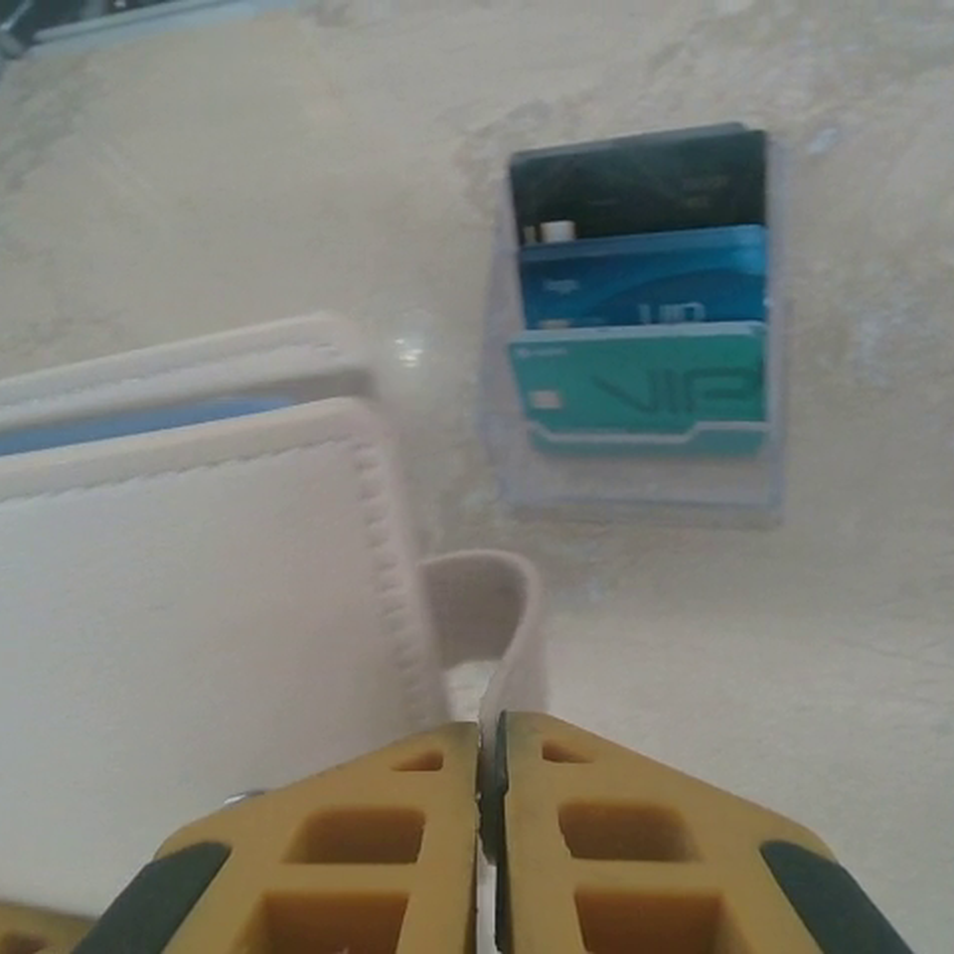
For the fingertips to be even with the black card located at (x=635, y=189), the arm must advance twenty-three centimetres.
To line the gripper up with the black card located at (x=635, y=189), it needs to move five centimetres to the right.
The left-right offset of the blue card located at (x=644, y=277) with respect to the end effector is five centimetres to the right.
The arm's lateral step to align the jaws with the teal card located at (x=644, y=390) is five centimetres to the right.
